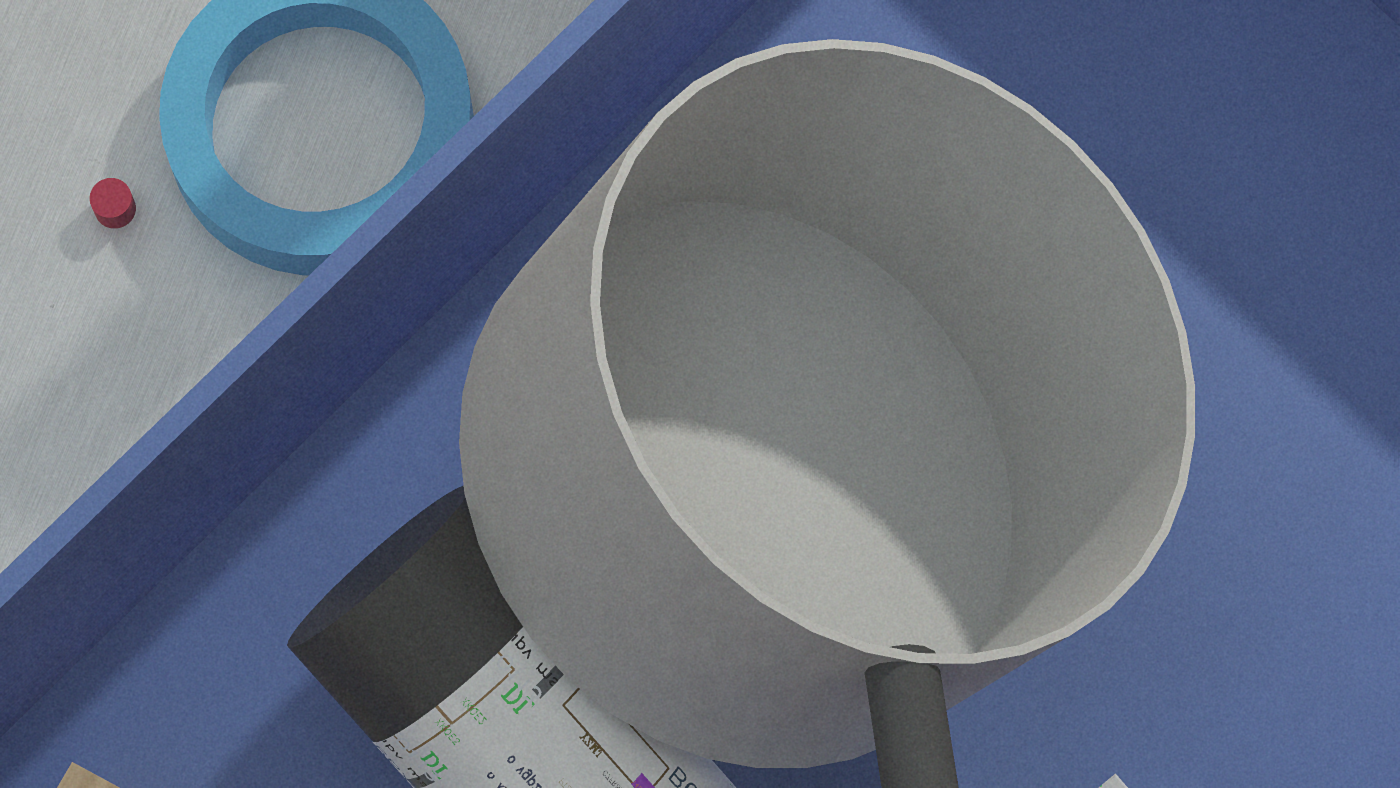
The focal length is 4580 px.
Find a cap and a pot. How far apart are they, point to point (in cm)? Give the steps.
Cap: pixel (112, 203), depth ≈ 158.1 cm
Pot: pixel (827, 411), depth ≈ 147.7 cm
Gap in the image plane ≈ 25.4 cm
Depth gap = 158.1 - 147.7 = 10.4 cm
Total distance = √(gap in the image plane² + depth gap²) = √(25.4² + 10.4²) = 27.4 cm
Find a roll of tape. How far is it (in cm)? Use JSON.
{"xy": [216, 62], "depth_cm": 158.2}
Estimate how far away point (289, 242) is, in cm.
156.5
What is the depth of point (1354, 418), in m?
1.566
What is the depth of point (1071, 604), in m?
1.404
